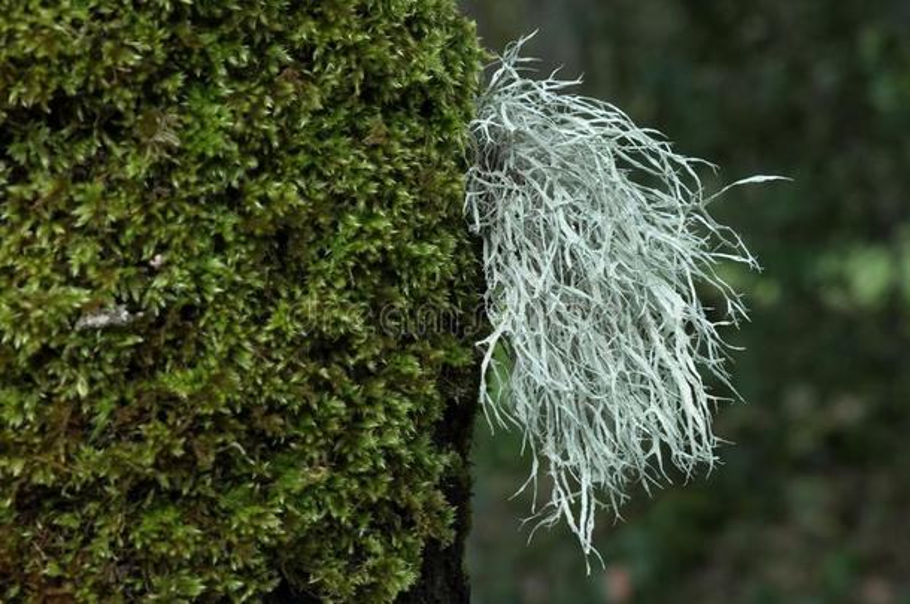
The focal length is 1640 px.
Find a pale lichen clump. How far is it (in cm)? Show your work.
Position in the image: (595, 294)
Endpoints: (519, 43), (595, 554)
Apparent span = √((595 - 519)² + (554 - 43)²) = 517 px
Actual span ≈ 10.5 cm
Distance from the camera = focal length × actual span / apparent span = 1640 × 10.5 / 517 = 33.3 cm
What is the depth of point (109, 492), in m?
0.296
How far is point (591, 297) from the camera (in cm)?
32.5
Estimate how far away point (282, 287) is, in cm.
30.6
